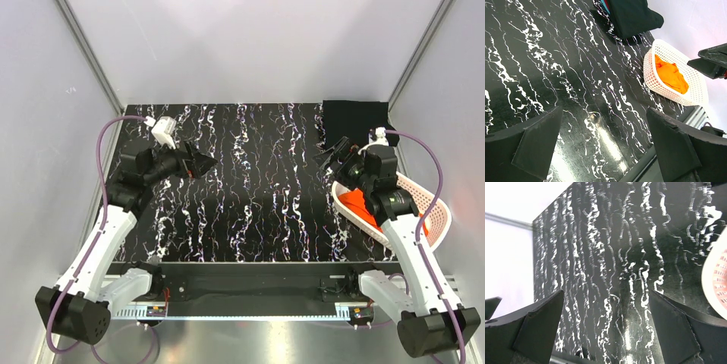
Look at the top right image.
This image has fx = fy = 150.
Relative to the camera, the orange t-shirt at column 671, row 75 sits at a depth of 641 mm.
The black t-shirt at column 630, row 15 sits 613 mm from the camera.
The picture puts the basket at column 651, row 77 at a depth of 561 mm.
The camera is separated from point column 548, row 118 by 114 mm.
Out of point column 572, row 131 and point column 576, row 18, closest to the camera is point column 572, row 131.
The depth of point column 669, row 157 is 98 mm.
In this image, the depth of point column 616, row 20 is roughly 595 mm.
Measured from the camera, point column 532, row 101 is 371 mm away.
